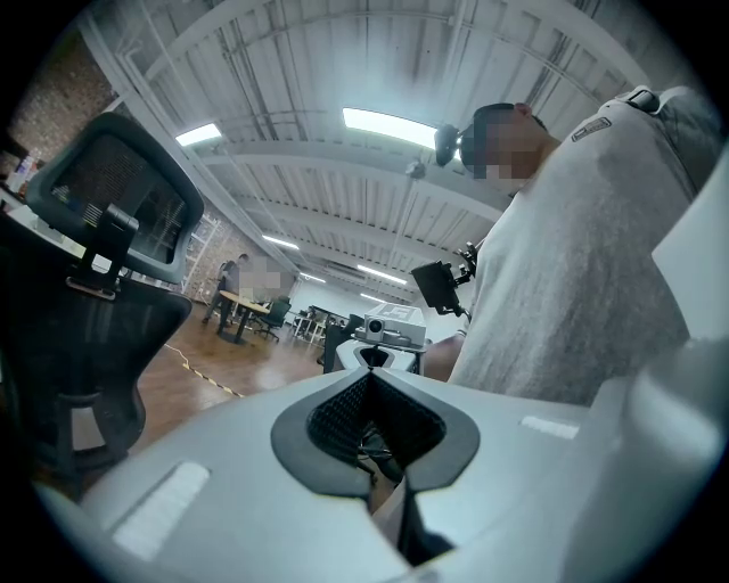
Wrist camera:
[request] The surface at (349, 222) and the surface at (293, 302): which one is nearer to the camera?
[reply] The surface at (349, 222).
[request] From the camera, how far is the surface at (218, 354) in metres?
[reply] 1.83 meters.
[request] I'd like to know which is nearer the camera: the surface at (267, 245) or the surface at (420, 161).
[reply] The surface at (420, 161).
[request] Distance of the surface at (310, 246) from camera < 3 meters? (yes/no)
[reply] No.
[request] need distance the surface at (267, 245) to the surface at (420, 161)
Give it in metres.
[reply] 5.14 meters.
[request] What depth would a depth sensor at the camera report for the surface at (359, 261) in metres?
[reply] 4.87 meters.
